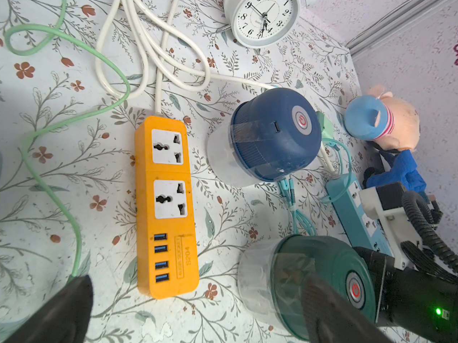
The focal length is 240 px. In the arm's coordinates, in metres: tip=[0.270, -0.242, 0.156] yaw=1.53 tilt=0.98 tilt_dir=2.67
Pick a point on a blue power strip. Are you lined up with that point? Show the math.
Blue power strip: at (347, 195)
Where the gripper would land if lowered vertically: (114, 271)
Gap right in the picture ≈ 0.345 m
Gap up in the picture ≈ 0.095 m
Picture right, in the arm's axes = (cos(yaw), sin(yaw)) = (cos(1.53), sin(1.53)) = (0.041, 0.999)
Picture up, in the arm's axes = (-sin(yaw), cos(yaw)) = (-0.999, 0.041)
Move = gap right · picture right + gap up · picture up = 0.345 · (0.041, 0.999) + 0.095 · (-0.999, 0.041) = (-0.081, 0.349) m
New position = tip + move = (0.270, -0.242) + (-0.081, 0.349) = (0.189, 0.107) m
Distance to move = √((-0.081)² + 0.349²) = 0.358 m
Lined up (within 0.02 m)? 0.358 ≥ 0.02, so no
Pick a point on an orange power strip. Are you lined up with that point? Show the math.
Orange power strip: at (165, 207)
Where the gripper would land if lowered vertically: (114, 271)
Gap right in the picture ≈ 0.032 m
Gap up in the picture ≈ 0.050 m
Picture right, in the arm's axes = (cos(yaw), sin(yaw)) = (cos(1.53), sin(1.53)) = (0.041, 0.999)
Picture up, in the arm's axes = (-sin(yaw), cos(yaw)) = (-0.999, 0.041)
Move = gap right · picture right + gap up · picture up = 0.032 · (0.041, 0.999) + 0.050 · (-0.999, 0.041) = (-0.049, 0.034) m
New position = tip + move = (0.270, -0.242) + (-0.049, 0.034) = (0.221, -0.208) m
Distance to move = √((-0.049)² + 0.034²) = 0.060 m
Lined up (within 0.02 m)? 0.060 ≥ 0.02, so no
